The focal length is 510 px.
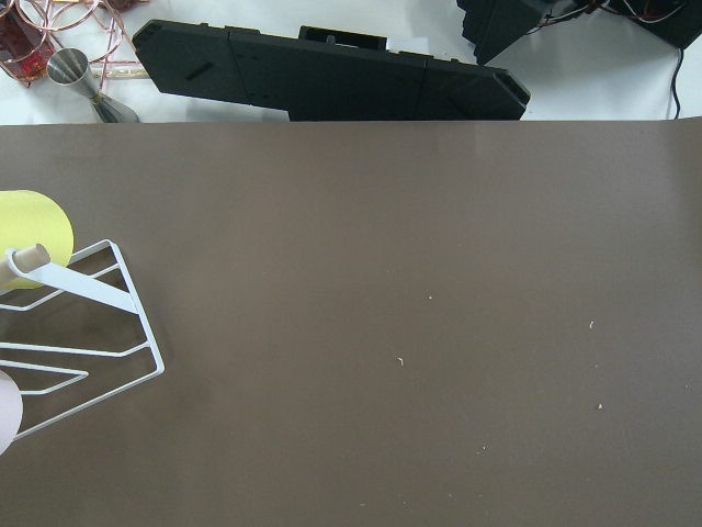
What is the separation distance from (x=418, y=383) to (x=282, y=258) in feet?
0.55

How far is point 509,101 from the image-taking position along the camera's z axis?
49.7 centimetres

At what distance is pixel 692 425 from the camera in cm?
44.5

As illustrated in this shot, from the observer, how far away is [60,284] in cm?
33.4

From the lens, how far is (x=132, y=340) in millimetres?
458

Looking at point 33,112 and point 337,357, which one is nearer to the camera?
point 337,357

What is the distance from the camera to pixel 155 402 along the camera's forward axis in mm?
446

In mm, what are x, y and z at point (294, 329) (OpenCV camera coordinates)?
(-52, 57, 461)

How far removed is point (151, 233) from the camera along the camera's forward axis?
1.578ft

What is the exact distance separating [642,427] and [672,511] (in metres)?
0.07

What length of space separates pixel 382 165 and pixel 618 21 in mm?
418

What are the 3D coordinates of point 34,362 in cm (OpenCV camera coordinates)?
(-28.2, 8.6, 45.2)

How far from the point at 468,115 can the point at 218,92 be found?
27.6 cm

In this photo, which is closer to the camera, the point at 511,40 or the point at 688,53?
the point at 511,40

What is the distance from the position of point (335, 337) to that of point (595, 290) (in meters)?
0.24

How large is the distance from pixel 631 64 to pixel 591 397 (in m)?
0.45

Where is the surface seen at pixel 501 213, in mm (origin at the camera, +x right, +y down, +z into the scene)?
(144, -51, 488)

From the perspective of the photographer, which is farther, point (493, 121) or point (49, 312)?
point (493, 121)

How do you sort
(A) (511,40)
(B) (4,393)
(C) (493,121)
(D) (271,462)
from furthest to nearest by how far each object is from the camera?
(A) (511,40), (C) (493,121), (D) (271,462), (B) (4,393)

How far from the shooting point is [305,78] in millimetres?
514

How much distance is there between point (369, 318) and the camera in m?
0.46

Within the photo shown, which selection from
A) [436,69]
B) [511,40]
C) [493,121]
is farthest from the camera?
[511,40]

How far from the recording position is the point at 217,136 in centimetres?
50.4
